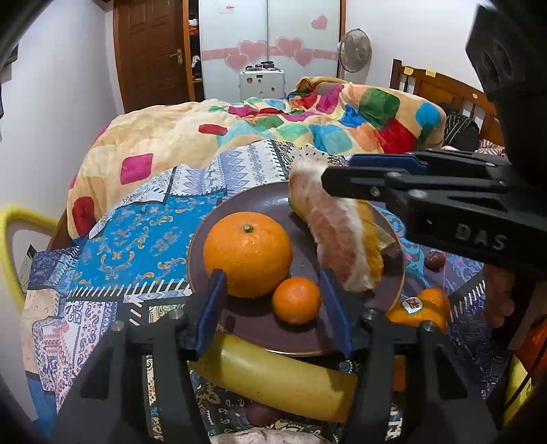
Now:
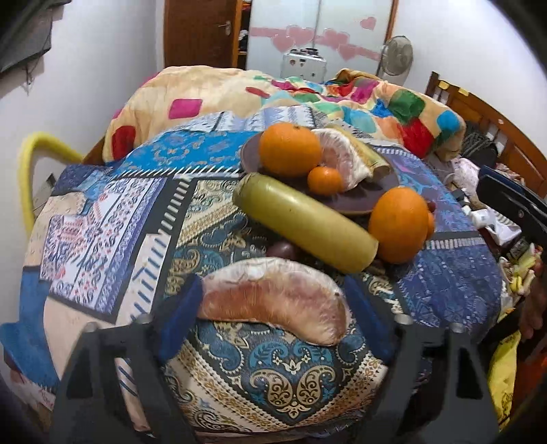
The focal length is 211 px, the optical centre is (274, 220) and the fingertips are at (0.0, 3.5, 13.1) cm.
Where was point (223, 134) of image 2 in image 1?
[170, 215]
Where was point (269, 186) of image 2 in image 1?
[223, 351]
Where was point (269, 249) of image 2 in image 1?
[248, 406]
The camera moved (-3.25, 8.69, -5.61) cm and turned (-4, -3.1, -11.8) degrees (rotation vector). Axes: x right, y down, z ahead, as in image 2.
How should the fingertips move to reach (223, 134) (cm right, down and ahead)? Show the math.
Match in image 1: (170, 215)
Lens distortion: too large to triangulate
Depth by eye ≈ 29.1 cm
Right of the camera ≈ -7.7 cm
Down from the camera ≈ -13.0 cm
From the fingertips = (right, down, depth) - fingertips = (-7.7, -13.0, 29.1) - (0.0, 3.5, 13.1) = (-7.7, -16.5, 16.0) cm
Would the fingertips close on that exact spot? no
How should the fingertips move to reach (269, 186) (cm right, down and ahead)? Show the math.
Match in image 1: (223, 351)
Lens distortion: too large to triangulate
Depth by eye ≈ 15.6 cm
Right of the camera = (x - centre x) · depth / focal length = (269 - 274) · 15.6 / 211 = -0.4 cm
Down from the camera = (y - centre y) · depth / focal length = (186 - 220) · 15.6 / 211 = -2.5 cm
From the fingertips = (right, down, depth) - fingertips = (-0.4, -2.5, 15.6) - (0.0, 3.5, 13.1) = (-0.4, -6.0, 2.5) cm
Would the fingertips close on that exact spot? no
